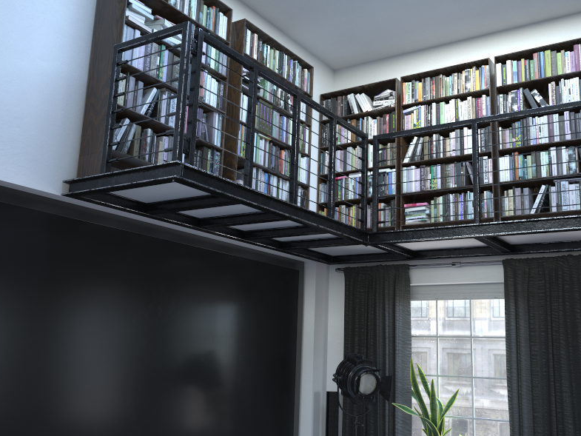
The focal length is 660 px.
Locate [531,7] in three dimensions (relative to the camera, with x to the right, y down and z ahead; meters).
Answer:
(2.08, -1.82, 5.57)

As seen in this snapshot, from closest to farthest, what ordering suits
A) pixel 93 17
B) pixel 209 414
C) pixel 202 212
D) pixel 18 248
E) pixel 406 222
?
1. pixel 18 248
2. pixel 93 17
3. pixel 202 212
4. pixel 209 414
5. pixel 406 222

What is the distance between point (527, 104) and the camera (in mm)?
5613

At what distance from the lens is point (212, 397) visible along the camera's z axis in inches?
203

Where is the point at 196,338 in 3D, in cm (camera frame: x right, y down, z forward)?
(-72, 92, 507)

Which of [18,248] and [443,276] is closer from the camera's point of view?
[18,248]

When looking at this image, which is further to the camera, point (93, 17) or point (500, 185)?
point (500, 185)

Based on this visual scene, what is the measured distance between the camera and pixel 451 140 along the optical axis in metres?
5.81

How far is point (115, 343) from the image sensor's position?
4.42m

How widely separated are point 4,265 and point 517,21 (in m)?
4.67

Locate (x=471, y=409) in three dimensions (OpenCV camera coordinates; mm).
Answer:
(1563, 1657, 5661)

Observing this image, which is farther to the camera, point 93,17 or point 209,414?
point 209,414

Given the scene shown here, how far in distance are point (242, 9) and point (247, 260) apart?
220 cm

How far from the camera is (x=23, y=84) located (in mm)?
3867

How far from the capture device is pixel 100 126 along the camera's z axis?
408 cm

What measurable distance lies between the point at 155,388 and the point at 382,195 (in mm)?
2682

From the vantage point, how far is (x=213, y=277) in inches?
208

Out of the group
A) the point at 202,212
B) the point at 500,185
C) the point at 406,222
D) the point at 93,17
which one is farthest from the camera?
the point at 406,222

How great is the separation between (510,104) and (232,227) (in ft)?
8.50

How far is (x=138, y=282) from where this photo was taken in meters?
4.63

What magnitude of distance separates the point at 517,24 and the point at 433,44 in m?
0.82

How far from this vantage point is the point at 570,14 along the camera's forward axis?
18.6ft

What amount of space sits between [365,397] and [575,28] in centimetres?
364
